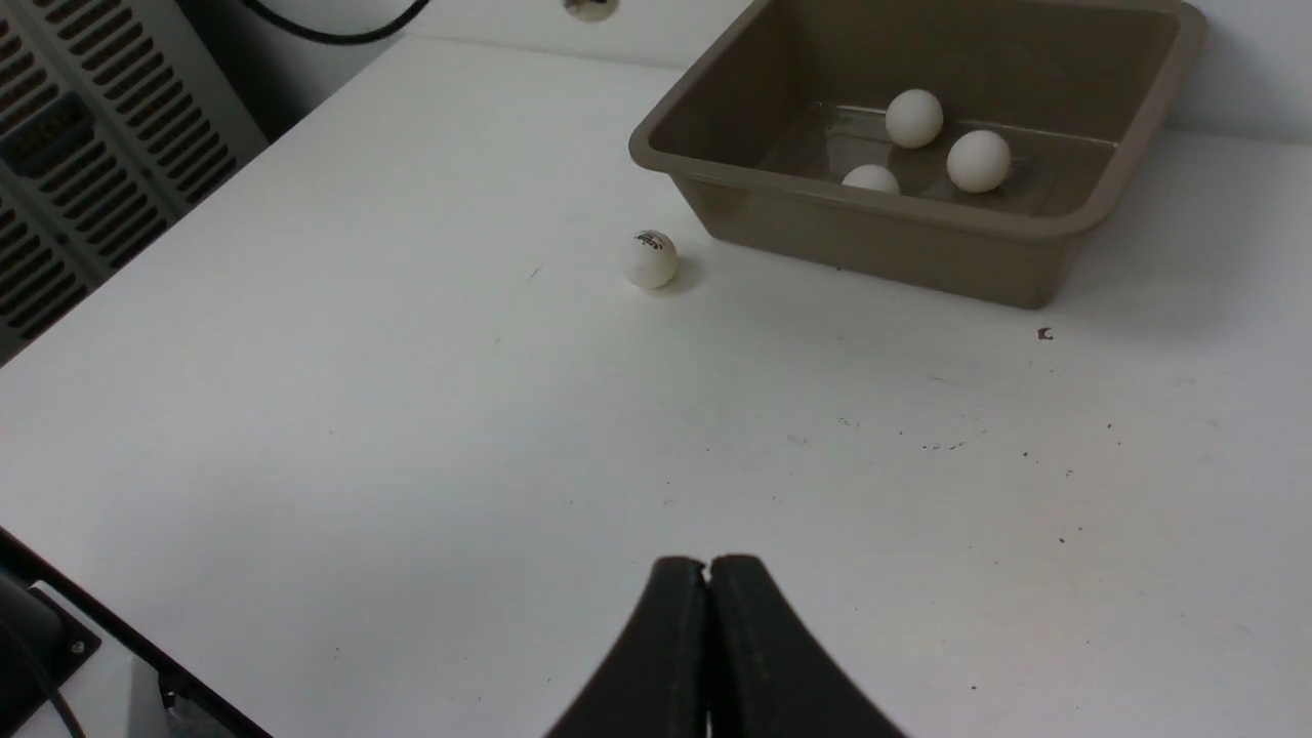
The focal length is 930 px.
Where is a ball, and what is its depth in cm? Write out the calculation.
Position in the image: (913, 119)
Edges: (886, 129), (941, 107)
Size in pixels = √((941 - 886)² + (129 - 107)²) = 59 px
Actual size ≈ 4.0 cm
Depth = focal length · actual size / size in pixels = 930 · 4.0 / 59 = 63.1 cm
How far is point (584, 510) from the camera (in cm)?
54.1
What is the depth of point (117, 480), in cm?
65.5
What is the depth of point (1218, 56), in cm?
58.3
